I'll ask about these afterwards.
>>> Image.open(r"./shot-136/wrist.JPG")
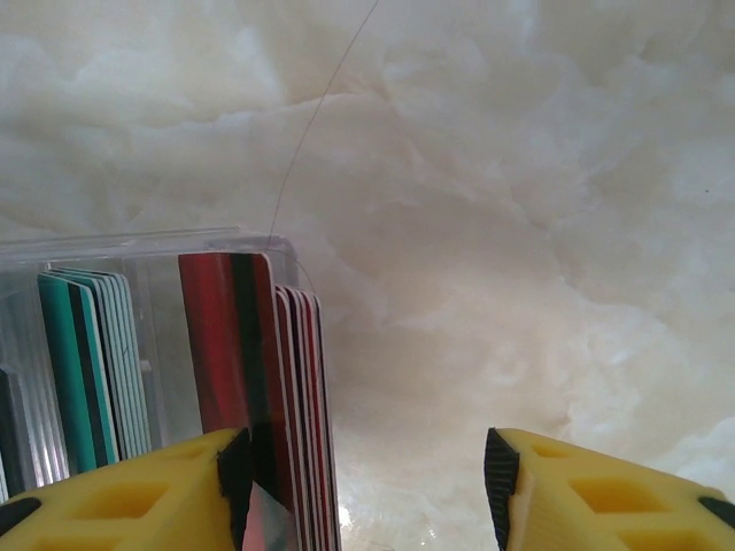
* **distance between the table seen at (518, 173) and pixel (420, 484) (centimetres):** 11.4
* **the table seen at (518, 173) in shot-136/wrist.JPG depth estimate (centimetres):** 14.9
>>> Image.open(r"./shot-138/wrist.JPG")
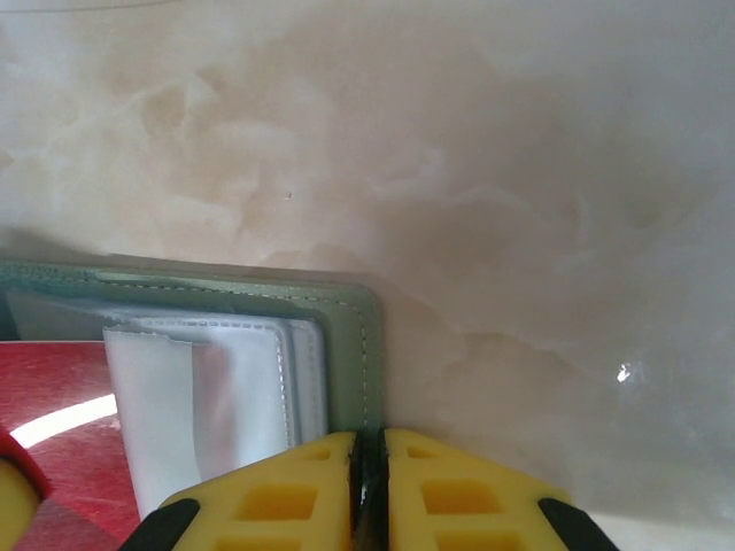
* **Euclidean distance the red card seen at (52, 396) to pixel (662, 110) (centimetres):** 13.0
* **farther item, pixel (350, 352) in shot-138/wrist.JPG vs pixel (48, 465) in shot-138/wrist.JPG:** pixel (48, 465) in shot-138/wrist.JPG
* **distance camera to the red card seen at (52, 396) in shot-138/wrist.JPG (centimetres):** 10.3
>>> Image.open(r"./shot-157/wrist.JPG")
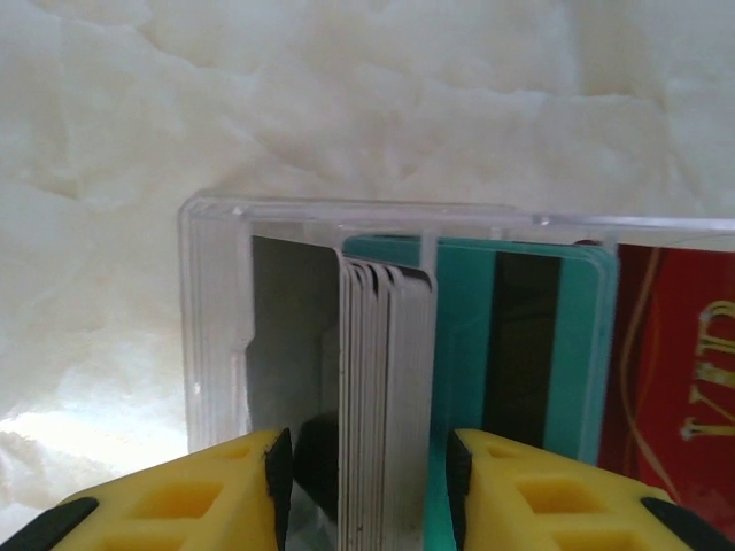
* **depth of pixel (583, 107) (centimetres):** 13.8
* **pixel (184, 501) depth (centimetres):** 7.0
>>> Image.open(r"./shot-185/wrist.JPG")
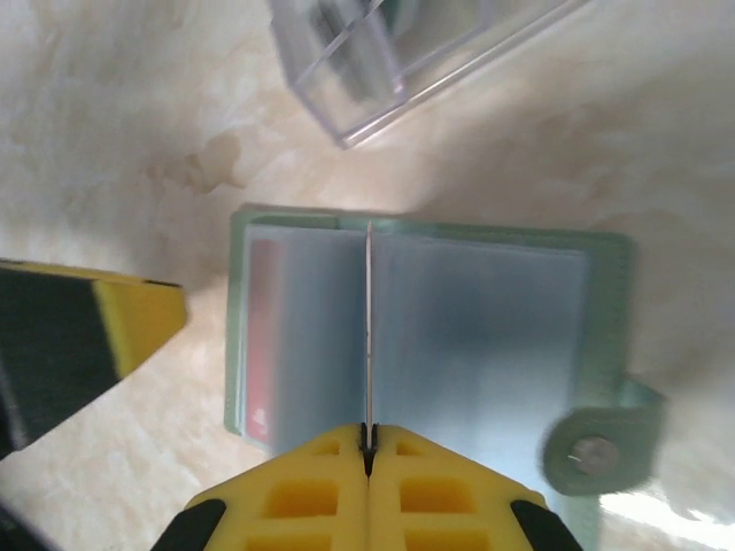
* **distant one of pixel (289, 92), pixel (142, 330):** pixel (289, 92)
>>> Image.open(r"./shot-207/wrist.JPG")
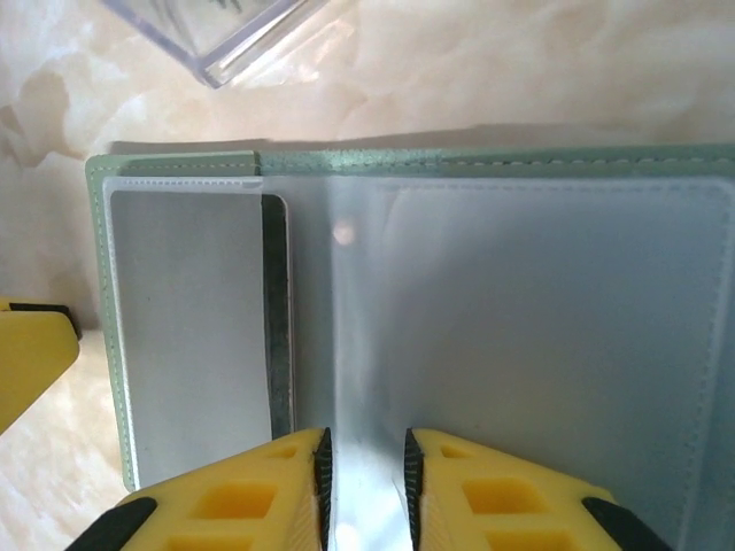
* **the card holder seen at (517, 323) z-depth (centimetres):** 8.2
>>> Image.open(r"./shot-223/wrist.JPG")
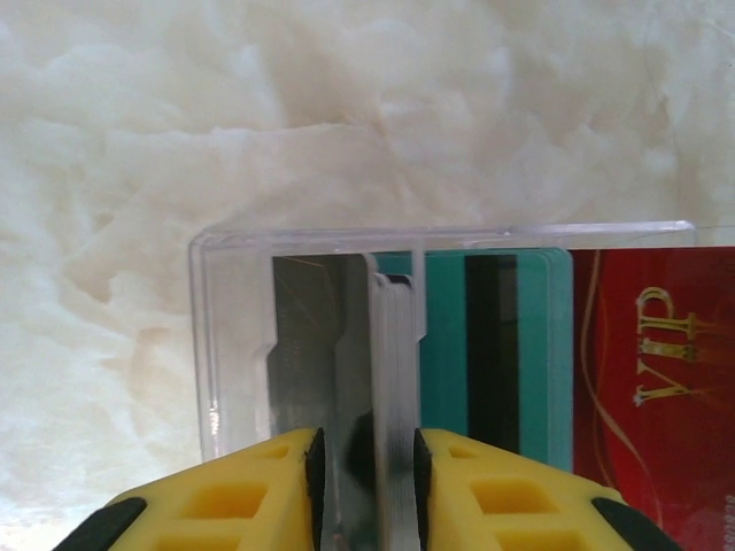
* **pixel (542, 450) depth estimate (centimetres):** 9.8
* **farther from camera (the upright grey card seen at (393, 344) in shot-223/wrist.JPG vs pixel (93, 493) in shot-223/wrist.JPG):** pixel (93, 493) in shot-223/wrist.JPG
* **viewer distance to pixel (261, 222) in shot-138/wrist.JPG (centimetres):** 8.2
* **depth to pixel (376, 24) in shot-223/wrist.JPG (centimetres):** 14.6
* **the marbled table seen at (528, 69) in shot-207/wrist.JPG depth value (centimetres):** 7.4
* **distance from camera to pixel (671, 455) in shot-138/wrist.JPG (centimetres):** 7.9
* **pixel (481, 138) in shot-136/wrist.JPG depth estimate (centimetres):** 14.6
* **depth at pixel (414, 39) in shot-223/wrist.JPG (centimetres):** 15.0
